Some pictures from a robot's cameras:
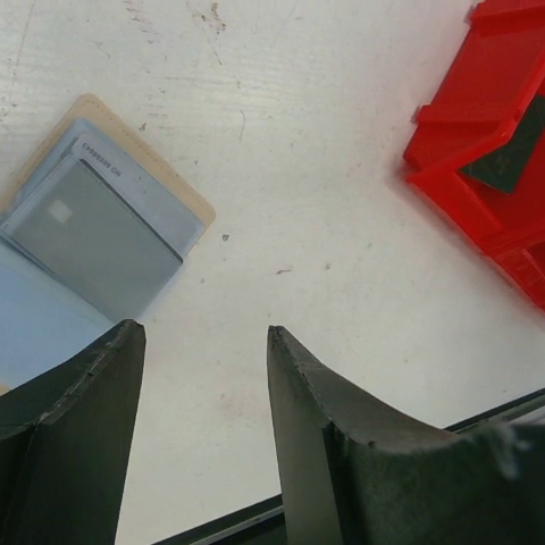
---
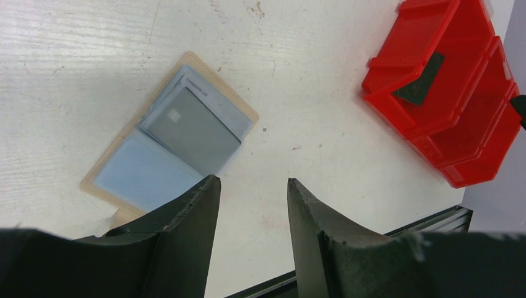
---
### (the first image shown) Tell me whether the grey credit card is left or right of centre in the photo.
left

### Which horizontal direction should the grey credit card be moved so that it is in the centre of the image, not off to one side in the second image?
right

